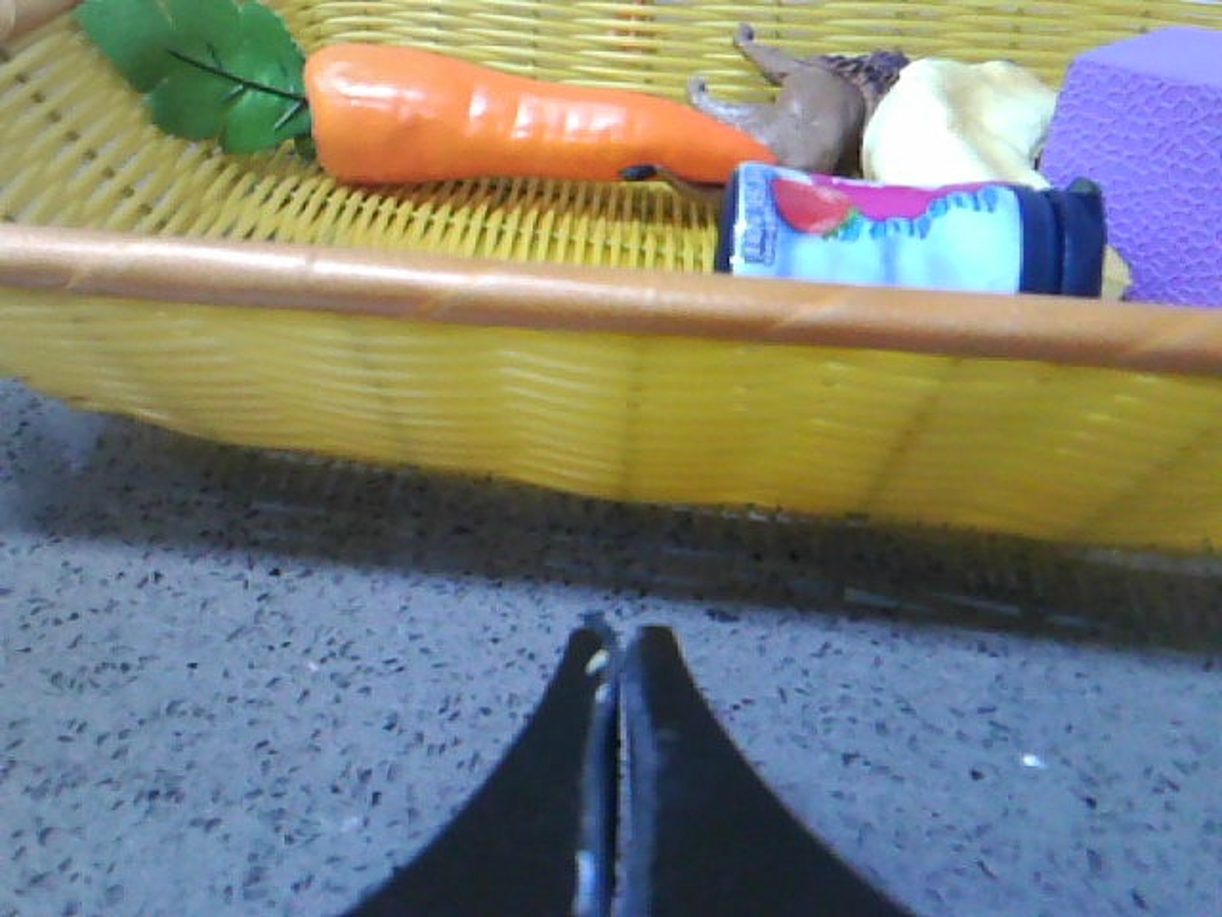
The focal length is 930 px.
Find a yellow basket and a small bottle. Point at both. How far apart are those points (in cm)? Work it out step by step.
Yellow basket: at (541, 333), depth ≈ 13.3 cm
Small bottle: at (795, 224), depth ≈ 20.4 cm
Difference across the image ≈ 5.9 cm
Depth difference = 20.4 − 13.3 = 7.1 cm
Straight-line distance = √(difference across the image² + depth difference²) = √(5.9² + 7.1²) = 9.2 cm
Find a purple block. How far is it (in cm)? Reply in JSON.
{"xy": [1135, 128], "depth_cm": 24.9}
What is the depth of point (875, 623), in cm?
17.7
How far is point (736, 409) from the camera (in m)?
0.146
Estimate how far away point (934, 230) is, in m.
0.203
